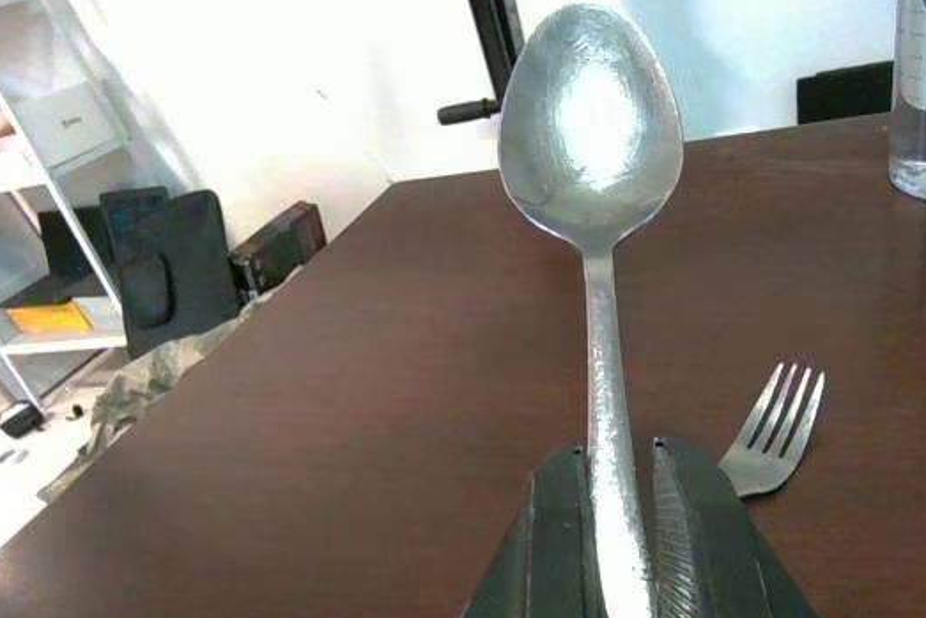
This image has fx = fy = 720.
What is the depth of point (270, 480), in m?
0.292
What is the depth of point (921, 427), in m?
0.224
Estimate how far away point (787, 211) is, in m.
0.376
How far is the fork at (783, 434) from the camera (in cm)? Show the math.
Physical span ≈ 2.3 cm
Edges: (749, 414), (807, 448)
Span in pixels = √((807 - 749)² + (448 - 414)²) = 67 px
Depth = focal length × physical span / span in pixels = 720 × 2.3 / 67 = 24.7 cm
